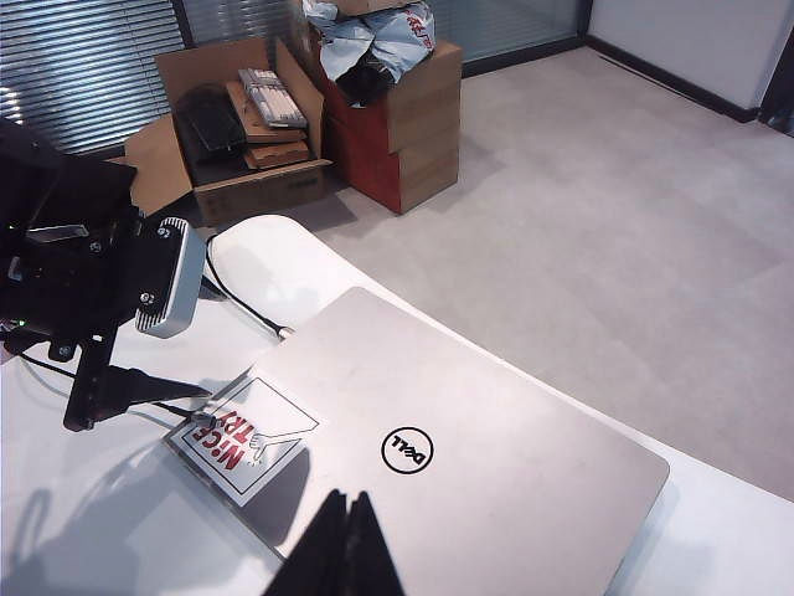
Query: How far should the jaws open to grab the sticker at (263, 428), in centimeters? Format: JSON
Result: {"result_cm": 8.3}
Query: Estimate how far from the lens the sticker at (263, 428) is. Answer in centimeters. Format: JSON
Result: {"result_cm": 45.4}
